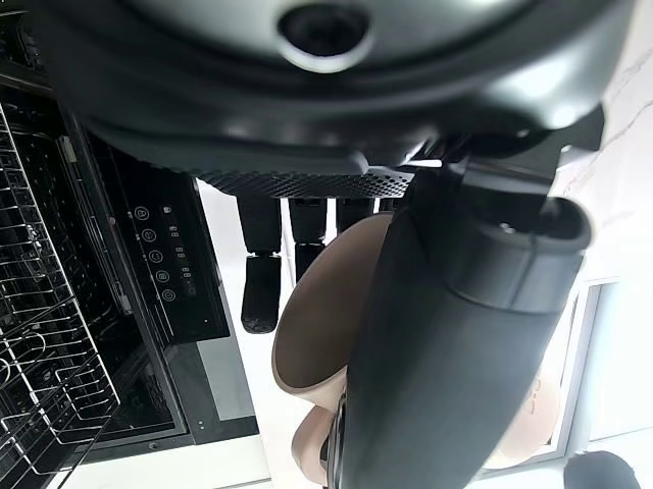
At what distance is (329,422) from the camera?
4.66 inches

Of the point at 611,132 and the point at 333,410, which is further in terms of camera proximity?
the point at 611,132

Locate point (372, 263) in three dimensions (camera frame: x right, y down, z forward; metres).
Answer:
(0.013, 0.002, 0.122)

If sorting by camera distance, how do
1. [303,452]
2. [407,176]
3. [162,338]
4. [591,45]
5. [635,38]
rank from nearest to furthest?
1. [591,45]
2. [407,176]
3. [303,452]
4. [162,338]
5. [635,38]

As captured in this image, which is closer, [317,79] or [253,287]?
[317,79]

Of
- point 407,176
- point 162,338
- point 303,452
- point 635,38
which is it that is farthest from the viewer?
point 635,38

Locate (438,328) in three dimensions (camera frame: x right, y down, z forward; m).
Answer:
(0.020, 0.015, 0.063)

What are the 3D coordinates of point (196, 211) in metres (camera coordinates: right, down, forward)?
(-0.168, -0.053, 0.359)

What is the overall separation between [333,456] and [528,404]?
0.224 ft

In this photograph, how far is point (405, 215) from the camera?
0.069m

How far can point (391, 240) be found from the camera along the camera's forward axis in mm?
71

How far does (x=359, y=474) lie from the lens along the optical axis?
8.6cm

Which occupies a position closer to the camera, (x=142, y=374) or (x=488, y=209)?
(x=488, y=209)

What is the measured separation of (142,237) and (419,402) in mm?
389

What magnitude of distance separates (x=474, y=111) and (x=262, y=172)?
0.149ft

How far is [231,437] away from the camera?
0.464 m

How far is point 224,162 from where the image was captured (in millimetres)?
63

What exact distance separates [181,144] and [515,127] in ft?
0.195

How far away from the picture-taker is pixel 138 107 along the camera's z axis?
0.160 ft

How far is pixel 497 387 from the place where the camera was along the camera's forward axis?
0.202 ft

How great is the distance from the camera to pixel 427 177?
6.5 centimetres

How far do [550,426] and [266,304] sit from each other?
4.85 inches

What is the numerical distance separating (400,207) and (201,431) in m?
0.516
